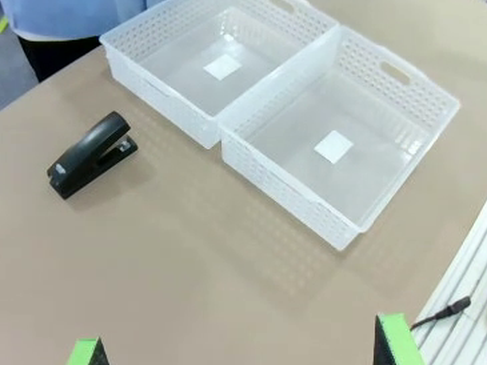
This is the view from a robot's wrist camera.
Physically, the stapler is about 4.7 in in length.
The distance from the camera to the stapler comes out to 22.1 in.
